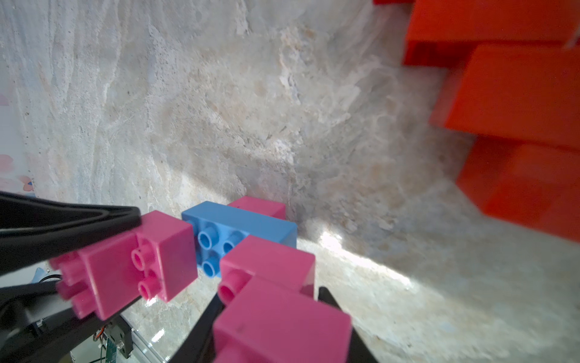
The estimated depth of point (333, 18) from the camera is 90 millimeters.
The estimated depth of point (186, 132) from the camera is 153 millimeters.
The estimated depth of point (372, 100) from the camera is 90 millimeters.
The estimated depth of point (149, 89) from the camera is 162 millimeters.
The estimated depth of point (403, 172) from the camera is 91 millimeters.
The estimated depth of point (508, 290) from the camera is 82 millimeters.
